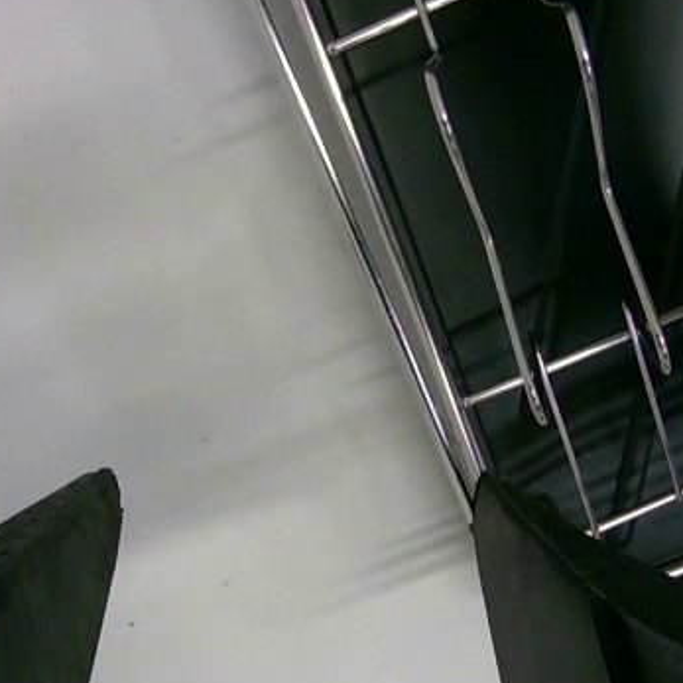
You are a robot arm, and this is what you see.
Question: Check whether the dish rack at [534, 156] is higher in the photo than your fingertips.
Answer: yes

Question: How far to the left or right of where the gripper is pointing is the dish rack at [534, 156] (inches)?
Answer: right by 3

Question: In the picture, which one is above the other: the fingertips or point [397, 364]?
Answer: point [397, 364]

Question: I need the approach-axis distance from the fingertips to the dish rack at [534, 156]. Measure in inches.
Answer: 5

